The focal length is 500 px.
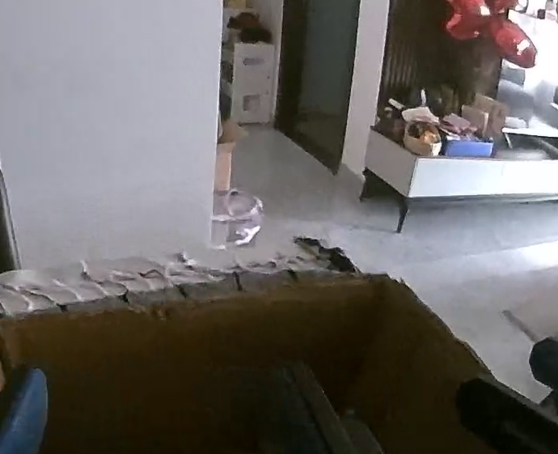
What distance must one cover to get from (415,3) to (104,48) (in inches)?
67.97

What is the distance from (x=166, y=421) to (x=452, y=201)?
234.2cm

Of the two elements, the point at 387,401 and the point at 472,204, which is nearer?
the point at 387,401

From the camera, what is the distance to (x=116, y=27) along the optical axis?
109.9cm

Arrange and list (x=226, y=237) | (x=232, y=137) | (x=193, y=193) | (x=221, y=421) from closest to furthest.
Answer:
(x=221, y=421) → (x=193, y=193) → (x=226, y=237) → (x=232, y=137)

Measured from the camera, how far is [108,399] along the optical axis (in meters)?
0.255

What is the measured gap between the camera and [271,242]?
210.1cm

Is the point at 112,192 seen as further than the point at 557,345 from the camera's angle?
Yes

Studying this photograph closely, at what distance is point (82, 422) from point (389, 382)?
19.0 centimetres

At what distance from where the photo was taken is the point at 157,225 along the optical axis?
140.6cm

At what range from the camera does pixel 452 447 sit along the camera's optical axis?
0.247m

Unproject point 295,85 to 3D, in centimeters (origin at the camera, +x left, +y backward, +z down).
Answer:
(-14.1, -337.1, -97.4)

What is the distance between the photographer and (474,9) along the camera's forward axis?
7.265 ft

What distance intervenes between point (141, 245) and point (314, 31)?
2.193m

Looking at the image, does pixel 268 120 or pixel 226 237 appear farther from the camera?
pixel 268 120

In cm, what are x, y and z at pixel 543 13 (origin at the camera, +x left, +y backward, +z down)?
(-166.7, -250.1, -125.2)

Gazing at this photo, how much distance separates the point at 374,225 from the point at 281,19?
1.721m

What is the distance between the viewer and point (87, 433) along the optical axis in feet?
0.863

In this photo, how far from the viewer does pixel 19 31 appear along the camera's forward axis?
3.269 ft

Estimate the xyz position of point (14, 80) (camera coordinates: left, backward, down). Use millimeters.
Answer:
(619, -1042, -366)

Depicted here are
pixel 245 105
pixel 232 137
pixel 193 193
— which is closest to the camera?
pixel 193 193

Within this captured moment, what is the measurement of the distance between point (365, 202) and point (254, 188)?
591mm

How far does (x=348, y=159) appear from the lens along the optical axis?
2773 millimetres
